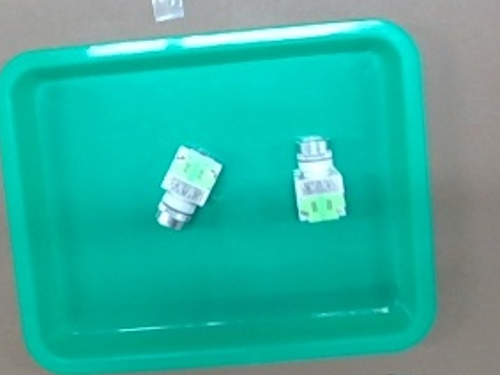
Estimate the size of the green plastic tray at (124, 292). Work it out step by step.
Real size ≈ 33.2 cm
Opposite edges: (10, 215), (427, 182)
Size in the image = sqrt((427 - 10)^2 + (215 - 182)^2) = 418 px
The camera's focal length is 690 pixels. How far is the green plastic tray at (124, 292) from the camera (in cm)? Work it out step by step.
Depth = focal length * real size / size in the image = 690 * 33.2 / 418 = 54.8 cm
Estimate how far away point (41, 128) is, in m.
0.569
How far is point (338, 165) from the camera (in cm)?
56.5
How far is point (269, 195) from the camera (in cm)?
57.1
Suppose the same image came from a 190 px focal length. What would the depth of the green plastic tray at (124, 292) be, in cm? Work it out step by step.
Depth = focal length * real size / size in the image = 190 * 33.2 / 418 = 15.1 cm
